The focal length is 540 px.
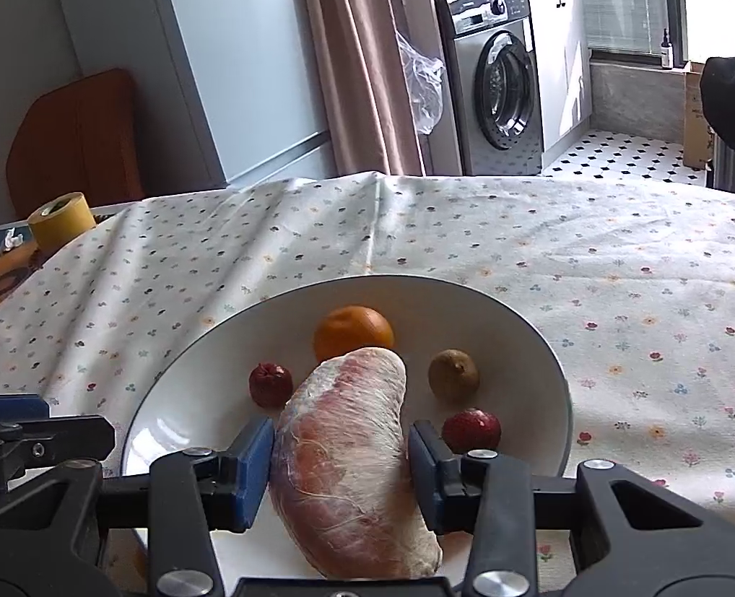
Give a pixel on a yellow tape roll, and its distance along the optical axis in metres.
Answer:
[63, 220], 0.551 metres

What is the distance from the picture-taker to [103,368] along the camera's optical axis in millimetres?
353

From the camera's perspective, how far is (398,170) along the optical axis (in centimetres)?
138.5

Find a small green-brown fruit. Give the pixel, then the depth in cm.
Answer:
(453,374), 25.7 cm

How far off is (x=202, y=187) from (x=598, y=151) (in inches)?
74.27

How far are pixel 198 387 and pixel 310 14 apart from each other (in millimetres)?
1099

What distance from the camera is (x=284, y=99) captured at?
3.793ft

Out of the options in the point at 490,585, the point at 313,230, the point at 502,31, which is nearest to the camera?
the point at 490,585

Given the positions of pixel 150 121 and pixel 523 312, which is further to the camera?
pixel 150 121

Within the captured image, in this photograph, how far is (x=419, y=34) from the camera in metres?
1.484

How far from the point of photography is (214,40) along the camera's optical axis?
3.190ft

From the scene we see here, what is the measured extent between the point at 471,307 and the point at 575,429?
8.4cm

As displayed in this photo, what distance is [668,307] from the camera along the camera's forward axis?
29.9 centimetres

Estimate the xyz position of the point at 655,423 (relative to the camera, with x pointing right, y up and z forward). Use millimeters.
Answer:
(141, -61, 232)

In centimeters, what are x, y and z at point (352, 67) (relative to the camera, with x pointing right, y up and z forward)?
(-3.1, 54.8, 119.8)

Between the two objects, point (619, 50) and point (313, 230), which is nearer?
point (313, 230)

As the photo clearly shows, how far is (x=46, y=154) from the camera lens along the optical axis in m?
1.119

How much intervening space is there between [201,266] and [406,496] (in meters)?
0.384

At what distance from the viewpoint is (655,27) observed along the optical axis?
7.168ft

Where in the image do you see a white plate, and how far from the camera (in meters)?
(192,401), 0.277 meters
